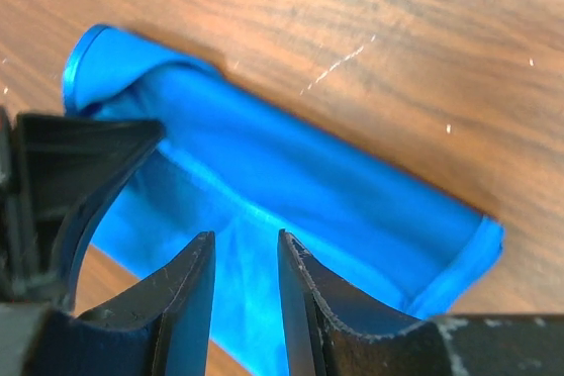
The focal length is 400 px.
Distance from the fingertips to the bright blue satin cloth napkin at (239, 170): 85 millimetres.
